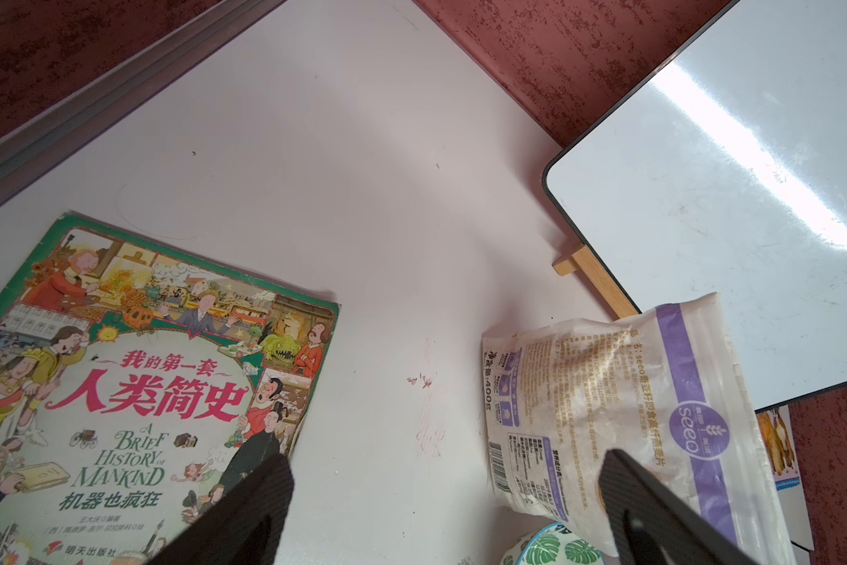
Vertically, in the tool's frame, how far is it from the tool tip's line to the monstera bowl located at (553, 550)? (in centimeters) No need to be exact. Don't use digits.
Down twenty-five centimetres
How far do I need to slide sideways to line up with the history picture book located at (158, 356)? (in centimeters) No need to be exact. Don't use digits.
Left nineteen centimetres
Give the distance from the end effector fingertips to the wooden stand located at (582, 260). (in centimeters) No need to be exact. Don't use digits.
Thirty-five centimetres
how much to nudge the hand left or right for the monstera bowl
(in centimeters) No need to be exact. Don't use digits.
Right ten centimetres
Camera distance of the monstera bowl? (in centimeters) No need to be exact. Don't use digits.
Thirty centimetres
